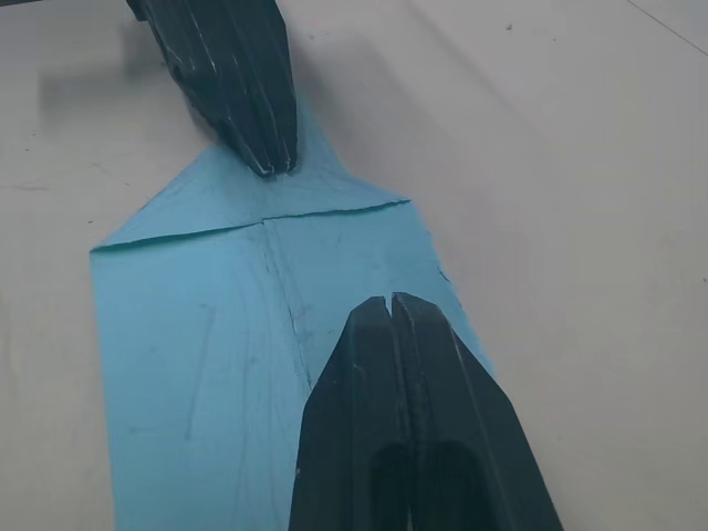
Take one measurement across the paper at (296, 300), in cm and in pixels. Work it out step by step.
Actual size ≈ 9.7 cm
Opposite edges: (109, 445), (415, 209)
Size in pixels = √((415 - 109)² + (445 - 209)²) = 386 px
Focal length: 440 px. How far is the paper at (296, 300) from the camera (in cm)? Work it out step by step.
Depth = focal length · actual size / size in pixels = 440 · 9.7 / 386 = 11.1 cm
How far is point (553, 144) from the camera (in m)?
0.152
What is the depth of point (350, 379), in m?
0.065
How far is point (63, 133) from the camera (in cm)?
13.9
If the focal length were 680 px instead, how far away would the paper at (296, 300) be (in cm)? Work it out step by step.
Depth = focal length · actual size / size in pixels = 680 · 9.7 / 386 = 17.1 cm
